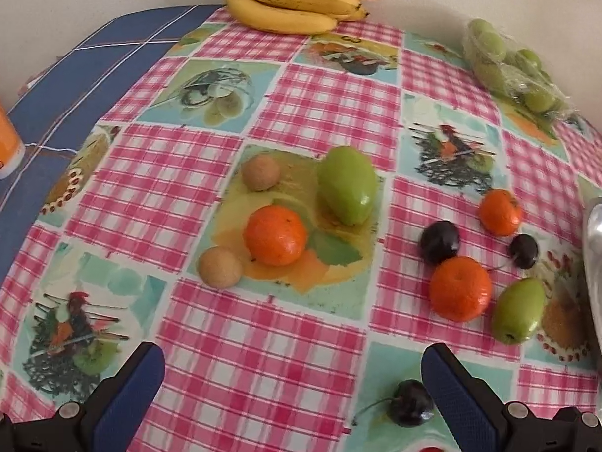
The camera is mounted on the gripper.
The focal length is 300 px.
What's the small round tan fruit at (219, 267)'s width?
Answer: 1.0 in
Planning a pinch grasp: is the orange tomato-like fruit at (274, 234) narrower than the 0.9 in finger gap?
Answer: No
